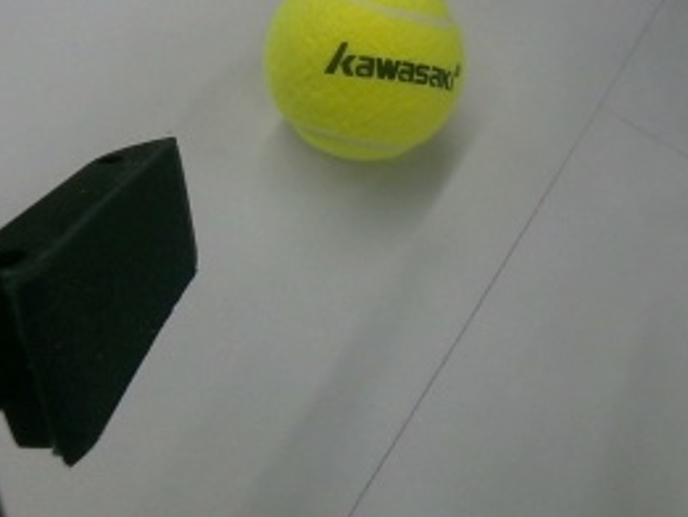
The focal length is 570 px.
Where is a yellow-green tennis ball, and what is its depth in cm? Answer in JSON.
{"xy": [365, 46], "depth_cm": 16.6}
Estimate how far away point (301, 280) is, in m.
0.194
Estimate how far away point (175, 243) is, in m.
0.087
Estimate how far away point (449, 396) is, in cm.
18.2
